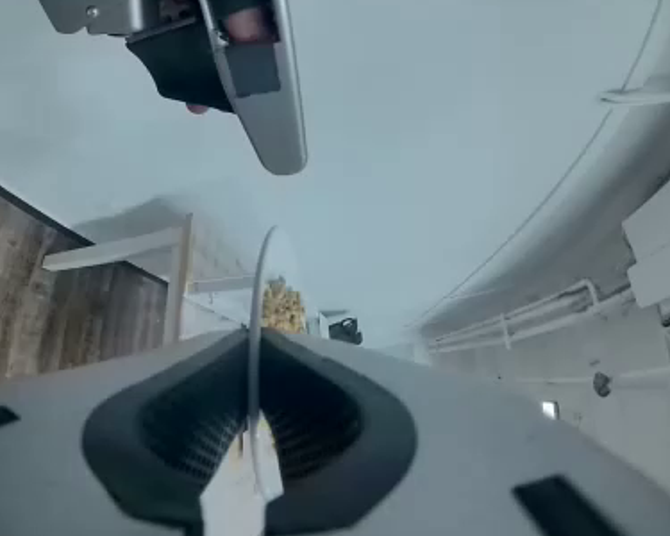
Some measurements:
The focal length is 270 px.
Which is at a greater distance from the camera, pixel 358,158 or pixel 158,58? -> Pixel 358,158
hey which is further back, pixel 213,86 or pixel 40,54 -> Pixel 40,54
What is the depth value of pixel 165,202? -> 27.9 inches
